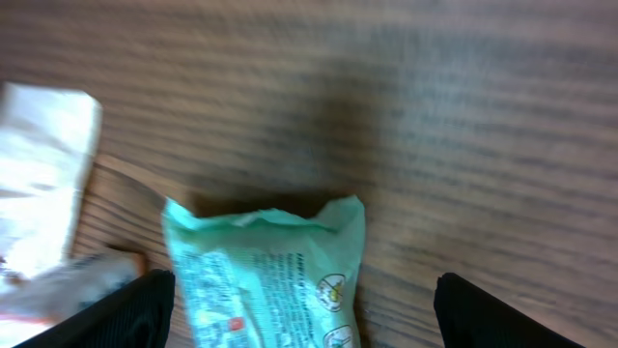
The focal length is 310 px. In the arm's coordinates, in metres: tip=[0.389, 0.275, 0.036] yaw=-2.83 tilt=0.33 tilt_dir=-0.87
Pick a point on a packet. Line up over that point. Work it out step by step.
Packet: pixel (266, 262)
Where the gripper would land: (309, 273)
Error right in the picture: about -0.014 m
Error up in the picture: about 0.002 m
Picture right, in the arm's axes = (cos(yaw), sin(yaw)) = (cos(-2.83), sin(-2.83)) = (-0.952, -0.307)
Picture up, in the arm's axes = (-sin(yaw), cos(yaw)) = (0.307, -0.952)
Move = error right * picture right + error up * picture up = -0.014 * (-0.952, -0.307) + 0.002 * (0.307, -0.952) = (0.014, 0.002) m
New position = tip + move = (0.389, 0.275) + (0.014, 0.002) = (0.403, 0.277) m
Distance to move = sqrt(0.014^2 + 0.002^2) = 0.014 m
Already lined up (within 0.02 m)? 0.014 < 0.02, so yes
